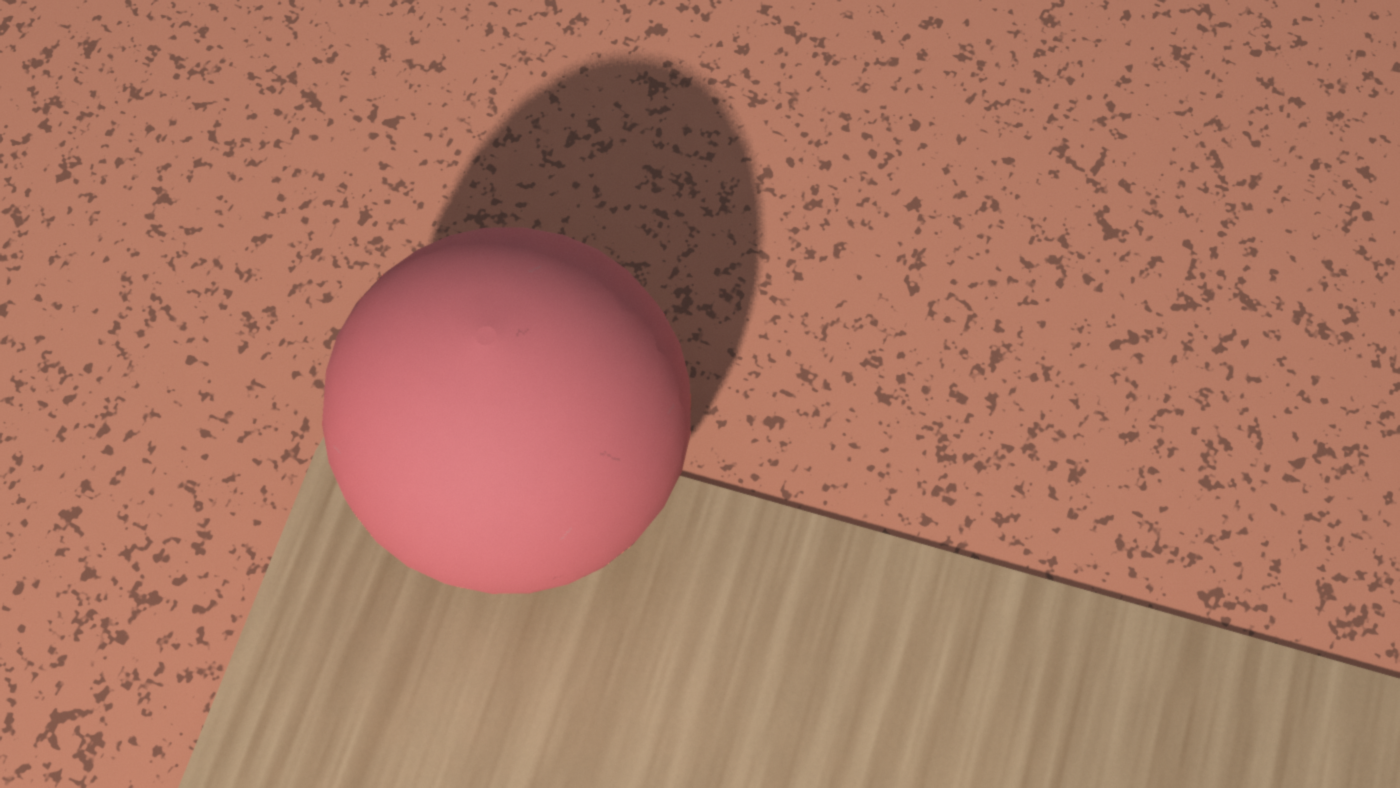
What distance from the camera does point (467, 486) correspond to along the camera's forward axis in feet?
0.840

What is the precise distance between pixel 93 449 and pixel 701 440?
0.343ft

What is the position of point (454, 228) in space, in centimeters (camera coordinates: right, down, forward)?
(-4.4, -3.0, 32.8)

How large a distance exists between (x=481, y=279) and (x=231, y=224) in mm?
87

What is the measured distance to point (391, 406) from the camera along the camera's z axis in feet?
0.846

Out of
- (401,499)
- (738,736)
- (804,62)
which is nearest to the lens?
(401,499)

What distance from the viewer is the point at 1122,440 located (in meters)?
0.311

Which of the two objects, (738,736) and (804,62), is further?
(804,62)

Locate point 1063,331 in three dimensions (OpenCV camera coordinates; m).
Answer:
(0.064, -0.011, 0.318)

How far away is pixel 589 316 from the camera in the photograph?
262 mm

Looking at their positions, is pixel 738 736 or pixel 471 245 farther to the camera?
pixel 738 736

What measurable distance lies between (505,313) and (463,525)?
0.101 feet

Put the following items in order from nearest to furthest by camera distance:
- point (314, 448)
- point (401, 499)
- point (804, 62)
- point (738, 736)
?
point (401, 499) < point (738, 736) < point (314, 448) < point (804, 62)

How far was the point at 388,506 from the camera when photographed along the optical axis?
26.3cm

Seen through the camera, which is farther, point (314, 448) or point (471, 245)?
point (314, 448)

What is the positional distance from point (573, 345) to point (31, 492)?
4.39 inches

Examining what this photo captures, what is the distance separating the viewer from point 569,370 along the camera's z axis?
25.7cm

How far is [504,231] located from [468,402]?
0.033 m

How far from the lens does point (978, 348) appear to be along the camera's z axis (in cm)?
31.7

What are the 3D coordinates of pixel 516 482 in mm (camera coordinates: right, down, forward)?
(-26, 12, 256)

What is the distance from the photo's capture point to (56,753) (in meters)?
0.293

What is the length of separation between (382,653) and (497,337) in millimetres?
69

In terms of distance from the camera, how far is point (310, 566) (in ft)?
0.994
